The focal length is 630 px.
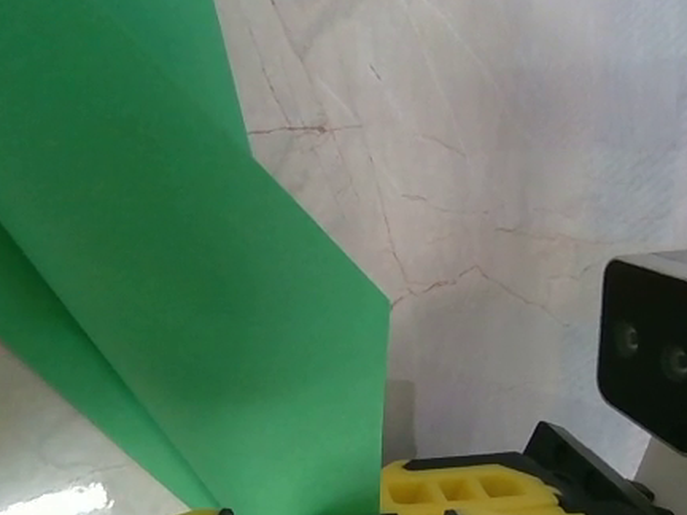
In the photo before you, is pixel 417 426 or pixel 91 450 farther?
pixel 417 426

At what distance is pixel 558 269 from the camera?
255mm

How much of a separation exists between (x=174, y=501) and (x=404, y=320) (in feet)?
0.268

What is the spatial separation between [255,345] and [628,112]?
9.54 inches

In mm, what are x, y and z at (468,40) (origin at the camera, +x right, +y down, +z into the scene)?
(36, -62, 184)

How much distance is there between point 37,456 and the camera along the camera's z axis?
0.337 feet

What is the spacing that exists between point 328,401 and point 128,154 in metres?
0.060

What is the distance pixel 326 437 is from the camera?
126 mm

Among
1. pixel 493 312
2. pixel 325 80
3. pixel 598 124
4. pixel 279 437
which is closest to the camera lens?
pixel 279 437

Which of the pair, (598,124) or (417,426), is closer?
(417,426)

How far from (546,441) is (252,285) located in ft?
0.408

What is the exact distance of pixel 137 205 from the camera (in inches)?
3.86

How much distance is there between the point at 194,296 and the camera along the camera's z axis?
0.106 m

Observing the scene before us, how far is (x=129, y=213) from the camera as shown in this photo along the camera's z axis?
0.321 ft

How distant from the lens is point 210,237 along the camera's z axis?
105 mm

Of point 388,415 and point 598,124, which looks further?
point 598,124

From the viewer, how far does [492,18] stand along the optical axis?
0.192m

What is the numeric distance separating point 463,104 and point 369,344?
9.5cm

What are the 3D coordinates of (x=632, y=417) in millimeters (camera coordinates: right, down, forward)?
(75, 42, 161)

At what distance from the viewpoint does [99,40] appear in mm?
94

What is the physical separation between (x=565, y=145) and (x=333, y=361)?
0.162 meters

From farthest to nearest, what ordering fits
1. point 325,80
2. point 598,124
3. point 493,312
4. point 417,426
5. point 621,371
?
point 598,124, point 493,312, point 417,426, point 621,371, point 325,80

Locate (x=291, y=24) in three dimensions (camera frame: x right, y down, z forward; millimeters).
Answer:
(-11, -49, 134)
